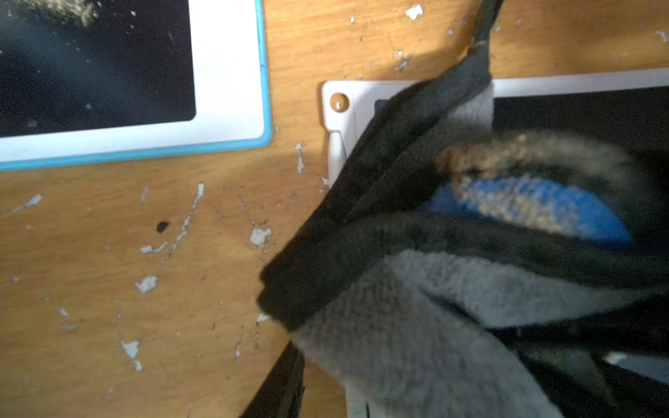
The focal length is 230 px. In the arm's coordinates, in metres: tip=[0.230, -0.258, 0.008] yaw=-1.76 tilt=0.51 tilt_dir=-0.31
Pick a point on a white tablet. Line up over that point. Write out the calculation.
White tablet: at (129, 79)
Going straight down, the gripper lands at: (342, 339)
Gap right in the picture ≈ -0.086 m
Gap up in the picture ≈ 0.101 m
Picture right, in the arm's axes = (cos(yaw), sin(yaw)) = (cos(-1.76), sin(-1.76)) = (-0.188, -0.982)
Picture up, in the arm's axes = (-sin(yaw), cos(yaw)) = (0.982, -0.188)
Move = gap right × picture right + gap up × picture up = -0.086 × (-0.188, -0.982) + 0.101 × (0.982, -0.188) = (0.115, 0.065) m
Target = tip + move = (0.230, -0.258) + (0.115, 0.065) = (0.345, -0.193) m
Length of the move = √(0.115² + 0.065²) = 0.132 m
Lined up before the move (within 0.02 m)? 0.132 ≥ 0.02, so no
